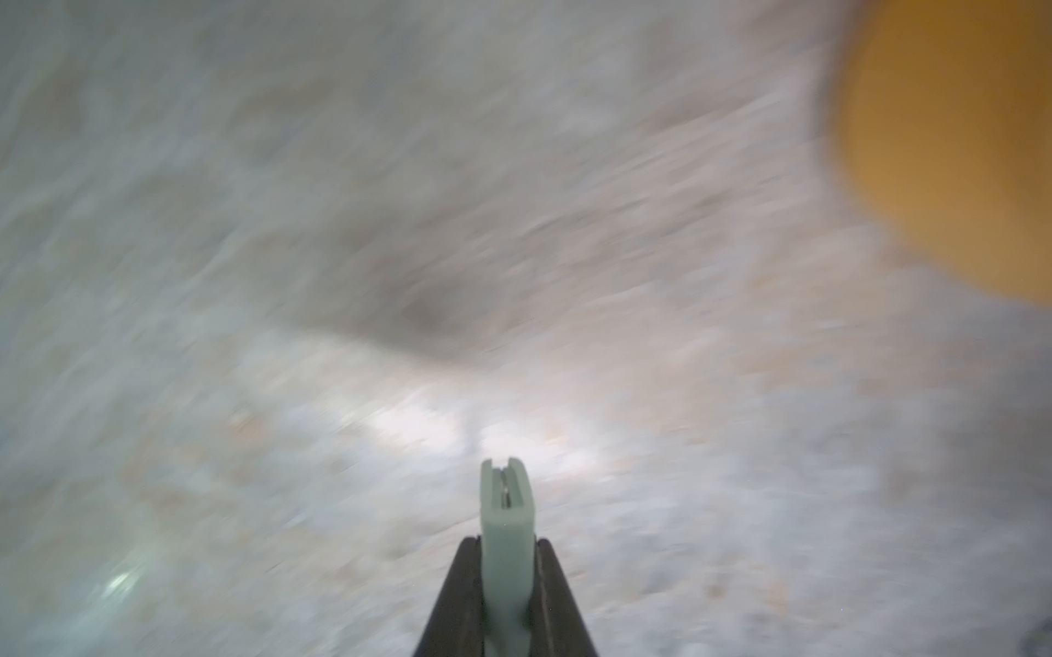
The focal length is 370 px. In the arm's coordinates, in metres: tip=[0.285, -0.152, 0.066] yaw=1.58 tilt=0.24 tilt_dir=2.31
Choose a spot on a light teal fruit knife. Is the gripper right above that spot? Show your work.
Light teal fruit knife: pixel (506, 512)
Spot straight below the gripper: (490, 439)
Offset right in the image ≈ -0.004 m
Offset up in the image ≈ 0.026 m (as if seen from straight overhead; perspective puts the point's pixel below the landing spot)
Image right, in the arm's axes = (cos(yaw), sin(yaw)) = (cos(1.58), sin(1.58)) = (-0.009, 1.000)
Image up, in the arm's axes = (-sin(yaw), cos(yaw)) = (-1.000, -0.009)
Move = offset right * image right + offset up * image up = -0.004 * (-0.009, 1.000) + 0.026 * (-1.000, -0.009) = (-0.026, -0.004) m
Goal = tip + move = (0.285, -0.152) + (-0.026, -0.004) = (0.259, -0.156) m
Distance to move = sqrt((-0.026)^2 + (-0.004)^2) = 0.026 m
Lined up (within 0.02 m)? 0.026 >= 0.02, so no
